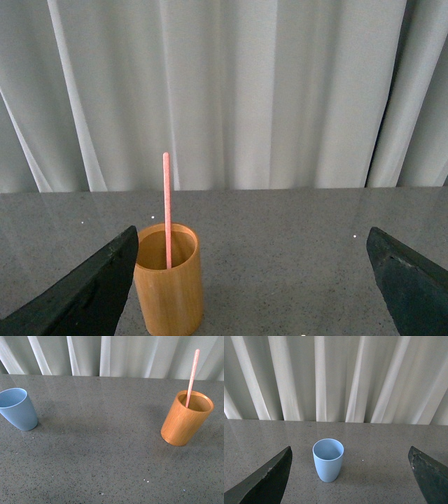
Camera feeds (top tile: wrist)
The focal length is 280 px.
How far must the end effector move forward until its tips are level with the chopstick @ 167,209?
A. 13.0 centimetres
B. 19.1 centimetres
B. 19.1 centimetres
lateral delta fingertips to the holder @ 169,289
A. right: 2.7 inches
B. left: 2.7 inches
B. left: 2.7 inches
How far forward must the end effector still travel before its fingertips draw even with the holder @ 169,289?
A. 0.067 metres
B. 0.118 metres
B. 0.118 metres
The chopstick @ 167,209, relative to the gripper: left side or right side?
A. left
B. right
A. left
